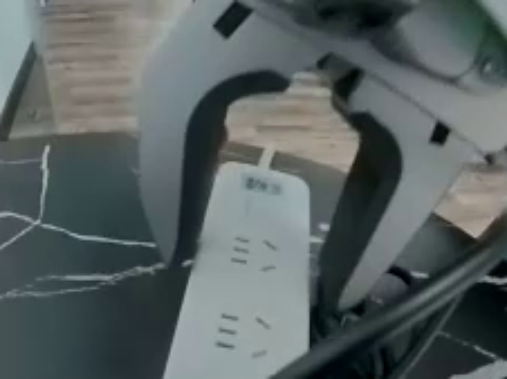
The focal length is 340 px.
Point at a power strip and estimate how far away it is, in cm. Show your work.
Pixel: (247, 265)
Opposite edges: (192, 267), (307, 296)
Span in the image = sqrt((307 - 192)^2 + (296 - 267)^2) = 119 px
Physical span: about 5.2 cm
Distance from the camera = focal length * physical span / span in the image = 340 * 5.2 / 119 = 14.9 cm
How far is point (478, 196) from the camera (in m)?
1.552
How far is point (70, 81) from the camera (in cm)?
167.3
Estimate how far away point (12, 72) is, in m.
1.419
